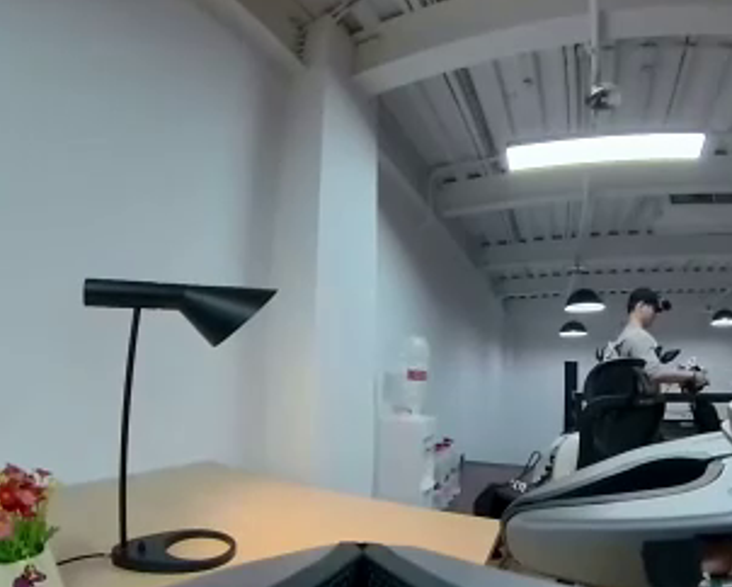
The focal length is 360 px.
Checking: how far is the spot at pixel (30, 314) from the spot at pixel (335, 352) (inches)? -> approx 42.6 in
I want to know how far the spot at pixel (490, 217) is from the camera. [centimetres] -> Roughly 446.6 cm from the viewpoint.
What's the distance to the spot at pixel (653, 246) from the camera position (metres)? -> The depth is 4.092 m.
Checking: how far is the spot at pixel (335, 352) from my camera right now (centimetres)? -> The depth is 150.5 cm.
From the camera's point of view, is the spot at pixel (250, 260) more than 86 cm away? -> yep
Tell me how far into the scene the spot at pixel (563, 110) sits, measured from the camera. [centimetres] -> It's about 261.8 cm away.
